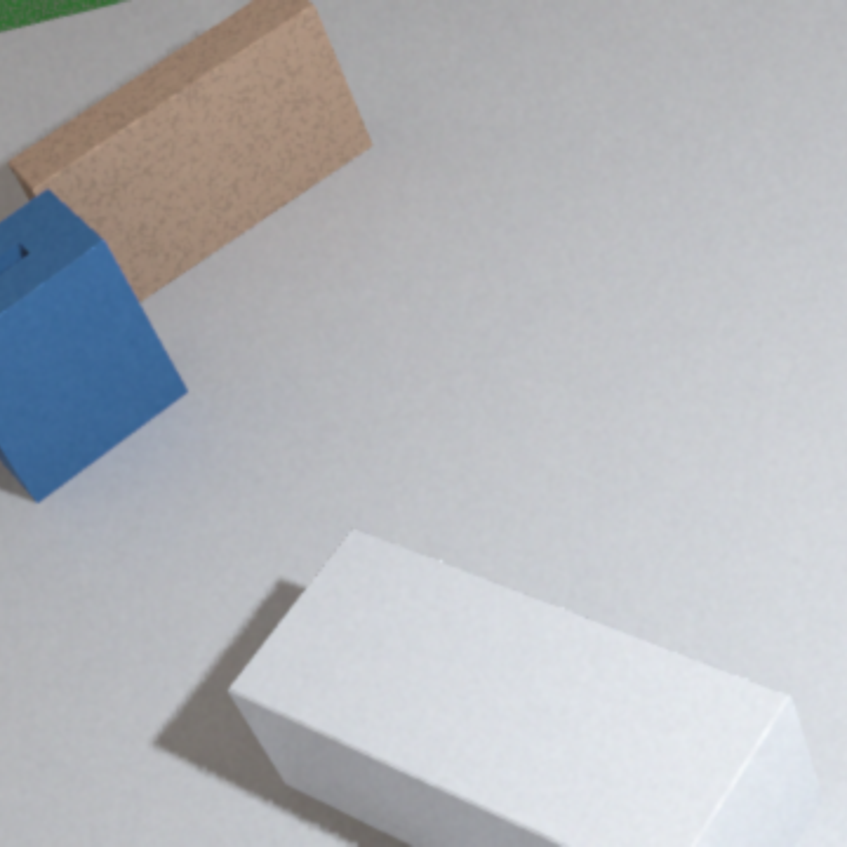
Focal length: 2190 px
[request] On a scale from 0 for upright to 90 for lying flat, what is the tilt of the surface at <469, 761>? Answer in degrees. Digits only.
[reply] 90
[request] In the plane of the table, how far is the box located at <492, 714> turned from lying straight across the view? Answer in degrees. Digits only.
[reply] 35
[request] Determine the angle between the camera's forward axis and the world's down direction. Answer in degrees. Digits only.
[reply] 45
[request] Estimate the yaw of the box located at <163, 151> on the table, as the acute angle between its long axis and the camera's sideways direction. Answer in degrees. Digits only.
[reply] 33
